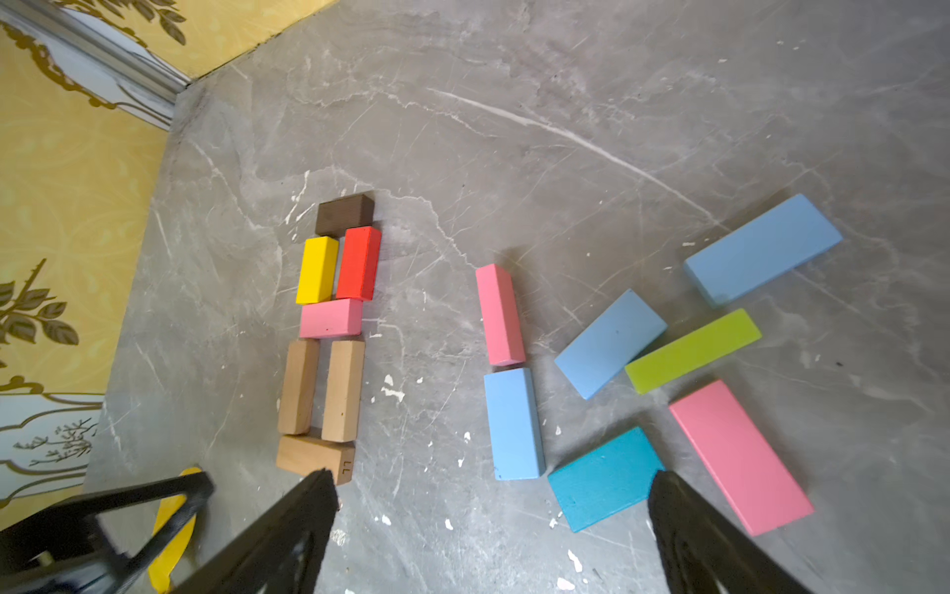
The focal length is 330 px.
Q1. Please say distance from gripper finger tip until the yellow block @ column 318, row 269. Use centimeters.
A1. About 27.8 cm

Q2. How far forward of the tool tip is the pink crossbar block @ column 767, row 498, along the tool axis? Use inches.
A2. About 1.5 in

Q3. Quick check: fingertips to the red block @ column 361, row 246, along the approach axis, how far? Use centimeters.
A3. About 21.9 cm

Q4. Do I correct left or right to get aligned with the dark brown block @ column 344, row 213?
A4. Left

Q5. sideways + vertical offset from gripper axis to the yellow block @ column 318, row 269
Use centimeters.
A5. Left by 15.8 cm and down by 2.8 cm

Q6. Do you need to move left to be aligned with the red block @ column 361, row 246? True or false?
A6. True

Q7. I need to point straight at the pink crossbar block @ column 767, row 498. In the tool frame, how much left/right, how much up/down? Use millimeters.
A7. Right by 129 mm and down by 57 mm

